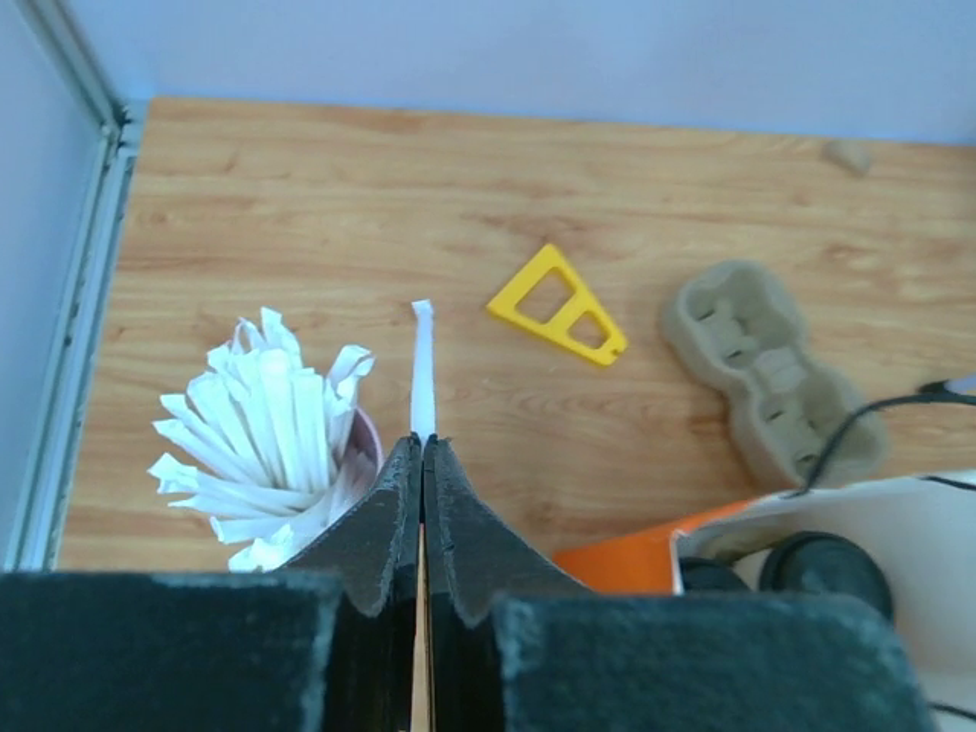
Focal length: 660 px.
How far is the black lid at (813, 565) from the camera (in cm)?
44.2
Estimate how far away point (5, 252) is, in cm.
56.9
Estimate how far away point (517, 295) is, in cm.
63.5
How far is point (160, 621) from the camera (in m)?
0.03
